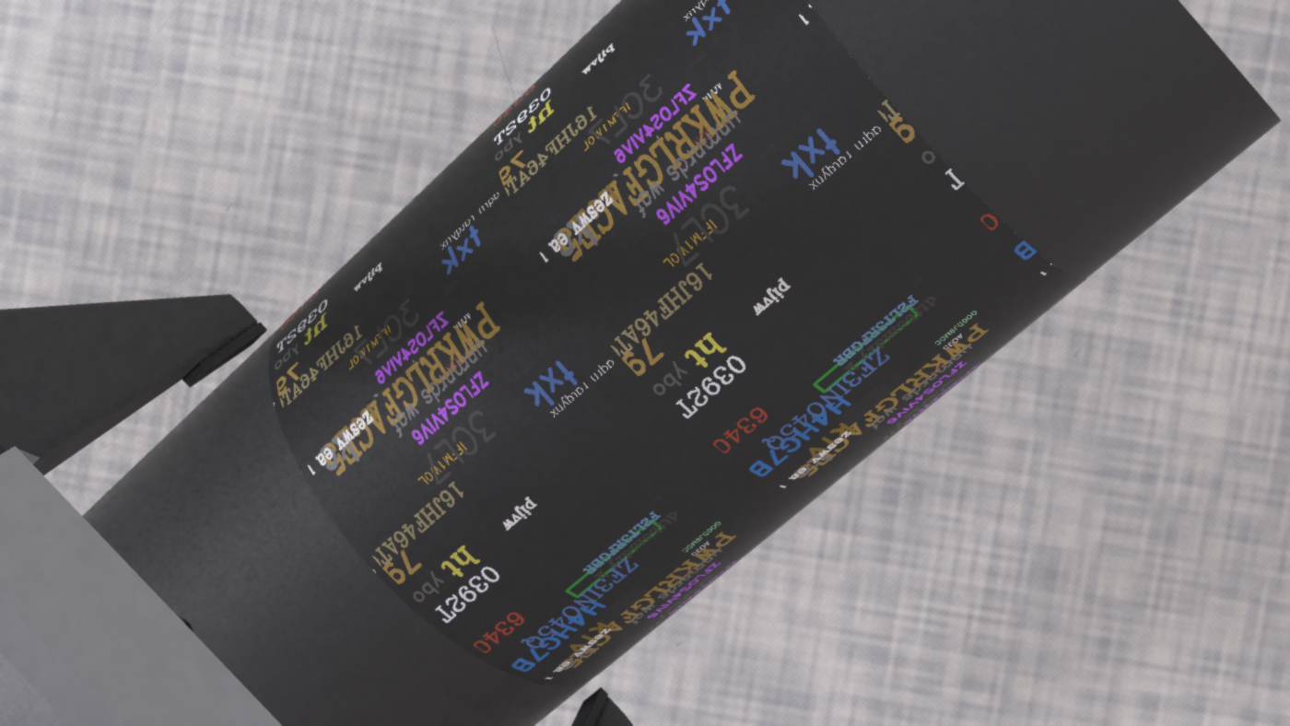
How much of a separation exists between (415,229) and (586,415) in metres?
0.05

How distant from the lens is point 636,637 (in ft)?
1.14

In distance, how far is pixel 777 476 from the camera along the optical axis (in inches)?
12.61

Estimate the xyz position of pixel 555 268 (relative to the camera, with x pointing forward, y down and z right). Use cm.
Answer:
(30.7, -1.5, -1.4)

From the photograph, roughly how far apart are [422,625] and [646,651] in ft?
0.72

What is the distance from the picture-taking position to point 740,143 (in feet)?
0.97

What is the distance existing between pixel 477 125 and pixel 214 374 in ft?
0.33

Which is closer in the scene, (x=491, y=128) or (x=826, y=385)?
(x=826, y=385)

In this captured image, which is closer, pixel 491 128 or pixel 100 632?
pixel 100 632

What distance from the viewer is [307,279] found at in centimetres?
53.7

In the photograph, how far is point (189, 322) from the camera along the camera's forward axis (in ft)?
1.06

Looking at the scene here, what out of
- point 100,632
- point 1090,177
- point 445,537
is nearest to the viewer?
point 100,632

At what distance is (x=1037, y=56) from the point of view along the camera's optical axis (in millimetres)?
282

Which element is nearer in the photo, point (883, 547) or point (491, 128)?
point (491, 128)

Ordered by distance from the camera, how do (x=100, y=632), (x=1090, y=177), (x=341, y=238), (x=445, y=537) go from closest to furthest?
(x=100, y=632)
(x=1090, y=177)
(x=445, y=537)
(x=341, y=238)

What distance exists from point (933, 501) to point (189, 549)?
0.26m

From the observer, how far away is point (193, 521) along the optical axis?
337mm

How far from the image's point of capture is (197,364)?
0.32 metres

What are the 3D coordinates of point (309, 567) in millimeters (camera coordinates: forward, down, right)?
(325, 34, -56)

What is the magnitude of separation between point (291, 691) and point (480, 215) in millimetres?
88

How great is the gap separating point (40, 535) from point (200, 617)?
0.10 m

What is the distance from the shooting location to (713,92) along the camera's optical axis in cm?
29.7

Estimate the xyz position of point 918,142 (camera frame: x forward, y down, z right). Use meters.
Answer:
(0.288, -0.033, 0.041)
